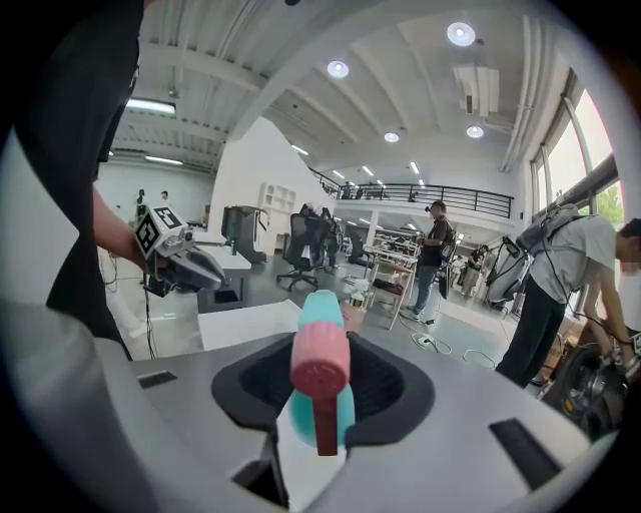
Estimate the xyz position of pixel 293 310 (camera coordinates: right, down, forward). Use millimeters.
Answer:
(-134, 244, 675)

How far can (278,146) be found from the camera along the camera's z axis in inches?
145.24

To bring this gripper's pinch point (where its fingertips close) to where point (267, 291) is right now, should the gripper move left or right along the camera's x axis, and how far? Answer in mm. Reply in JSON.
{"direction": "left", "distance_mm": 744}

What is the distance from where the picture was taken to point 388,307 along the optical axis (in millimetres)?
2150

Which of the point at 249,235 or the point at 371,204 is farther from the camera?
the point at 371,204

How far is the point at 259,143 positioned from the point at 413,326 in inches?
192.00

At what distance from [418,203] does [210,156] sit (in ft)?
25.217

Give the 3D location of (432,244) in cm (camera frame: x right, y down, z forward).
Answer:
(137.6, -15.9, 166.8)

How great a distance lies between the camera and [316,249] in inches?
80.53

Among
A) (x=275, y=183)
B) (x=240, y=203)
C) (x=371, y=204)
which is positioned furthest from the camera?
(x=371, y=204)

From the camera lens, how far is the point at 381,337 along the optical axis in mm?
1389

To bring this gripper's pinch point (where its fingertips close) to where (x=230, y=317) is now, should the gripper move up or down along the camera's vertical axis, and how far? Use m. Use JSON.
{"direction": "down", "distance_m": 0.175}

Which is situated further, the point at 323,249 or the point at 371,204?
the point at 371,204

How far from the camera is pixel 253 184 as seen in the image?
11.279ft

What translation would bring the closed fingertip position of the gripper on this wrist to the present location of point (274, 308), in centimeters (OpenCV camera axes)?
(-21.3, 17.9, 55.3)

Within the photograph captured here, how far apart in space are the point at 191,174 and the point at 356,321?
6744 mm

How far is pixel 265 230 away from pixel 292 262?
1426 millimetres

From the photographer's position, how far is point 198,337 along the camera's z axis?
3.743 feet

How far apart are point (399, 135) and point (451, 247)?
5.954 meters

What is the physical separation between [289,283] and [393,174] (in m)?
7.468

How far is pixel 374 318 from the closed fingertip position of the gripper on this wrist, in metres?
1.910

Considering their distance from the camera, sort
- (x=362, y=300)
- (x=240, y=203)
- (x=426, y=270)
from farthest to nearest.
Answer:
(x=240, y=203) > (x=426, y=270) > (x=362, y=300)

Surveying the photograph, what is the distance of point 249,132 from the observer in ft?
8.997

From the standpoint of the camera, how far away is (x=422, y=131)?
4028mm

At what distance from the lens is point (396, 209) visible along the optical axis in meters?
5.960

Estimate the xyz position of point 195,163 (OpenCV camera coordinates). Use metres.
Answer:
(-4.550, -3.361, 3.960)

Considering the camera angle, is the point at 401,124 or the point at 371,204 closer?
the point at 401,124
